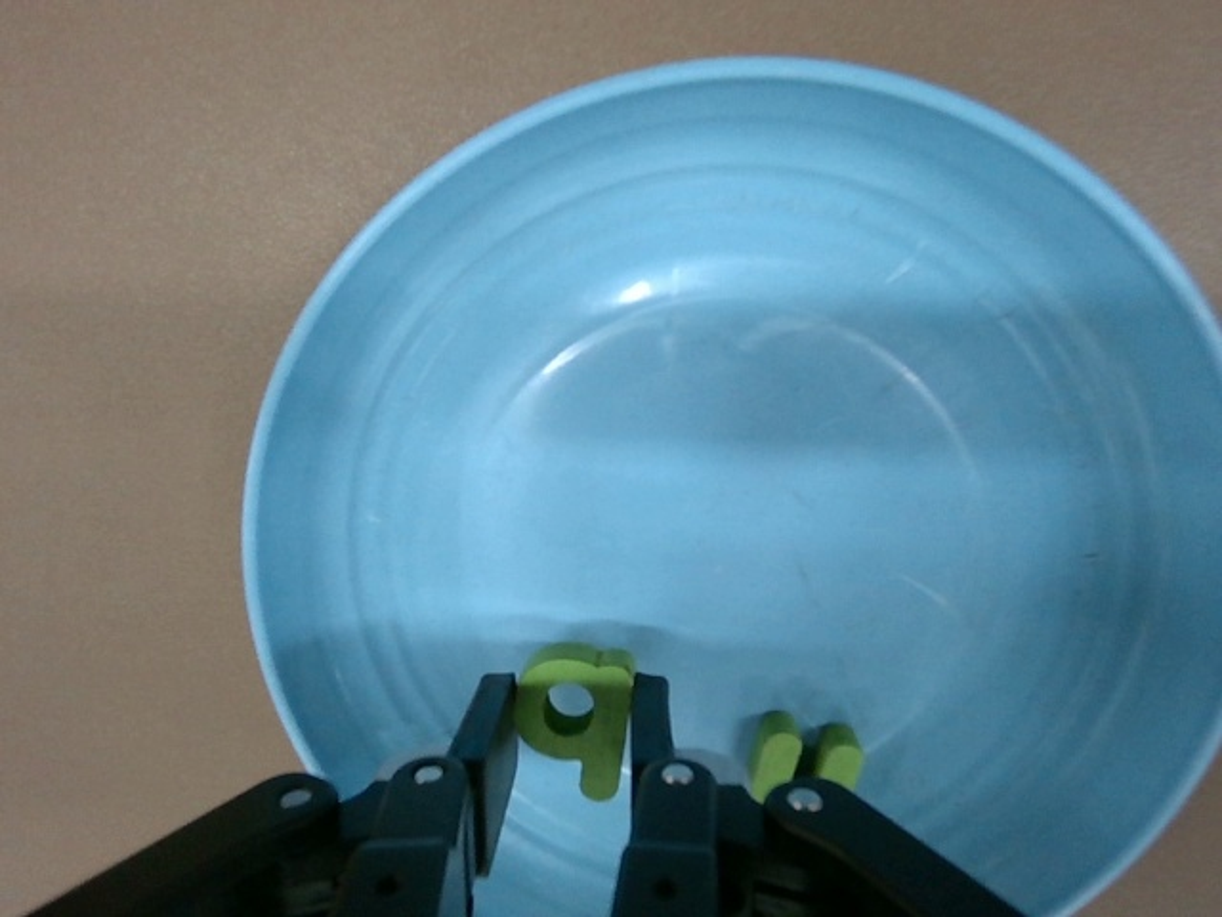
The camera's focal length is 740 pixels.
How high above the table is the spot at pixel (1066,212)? Its height is 24 mm.
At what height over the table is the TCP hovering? The tips are 20 mm up.
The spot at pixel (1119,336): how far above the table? It's 18 mm up.
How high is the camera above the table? It's 164 mm up.
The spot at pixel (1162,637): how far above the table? It's 19 mm up.
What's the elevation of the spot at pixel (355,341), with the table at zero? Its height is 17 mm.
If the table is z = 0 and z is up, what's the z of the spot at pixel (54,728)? It's 0 mm up.
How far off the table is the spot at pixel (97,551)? Its height is 0 mm.
